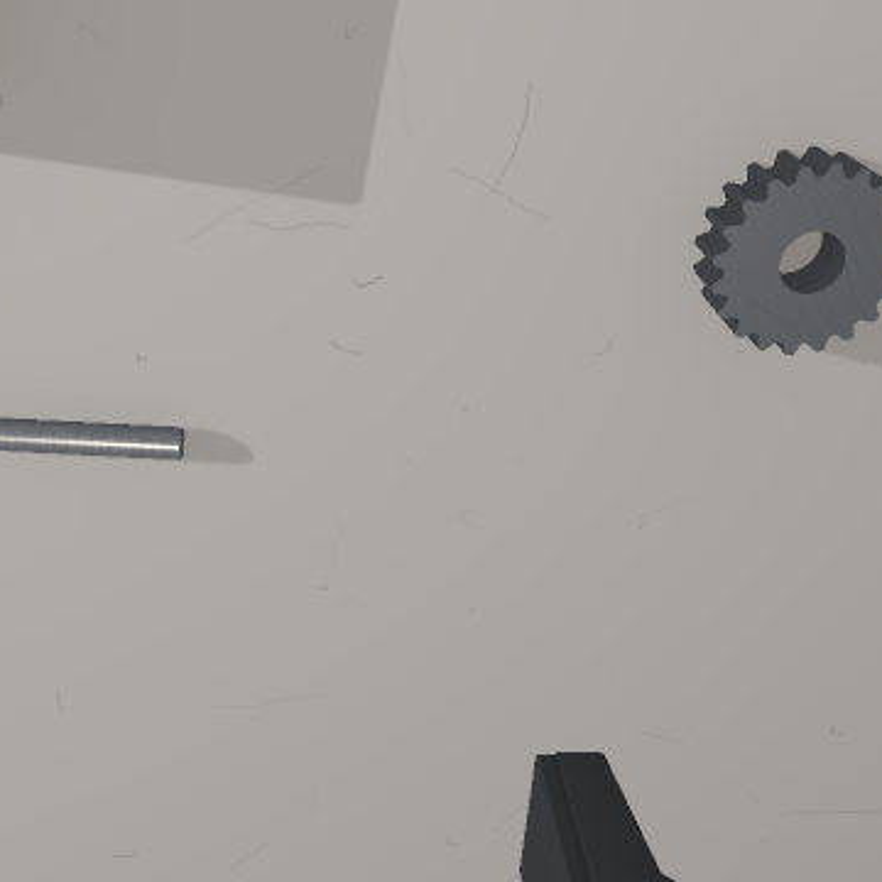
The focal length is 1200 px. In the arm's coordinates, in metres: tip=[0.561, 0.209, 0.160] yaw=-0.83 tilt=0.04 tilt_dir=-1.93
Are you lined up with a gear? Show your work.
Gear: at (834, 270)
Spot straight below the gripper: (223, 467)
Gap right in the picture ~ 0.102 m
Gap up in the picture ~ 0.043 m
Picture right, in the arm's axes = (cos(yaw), sin(yaw)) = (cos(-0.83), sin(-0.83)) = (0.675, -0.738)
Picture up, in the arm's axes = (-sin(yaw), cos(yaw)) = (0.738, 0.675)
Move = gap right * picture right + gap up * picture up = 0.102 * (0.675, -0.738) + 0.043 * (0.738, 0.675) = (0.101, -0.046) m
Goal = tip + move = (0.561, 0.209) + (0.101, -0.046) = (0.662, 0.163) m
Length of the move = sqrt(0.101**2 + (-0.046)**2) = 0.111 m
Lined up (within 0.02 m)? 0.111 >= 0.02, so no
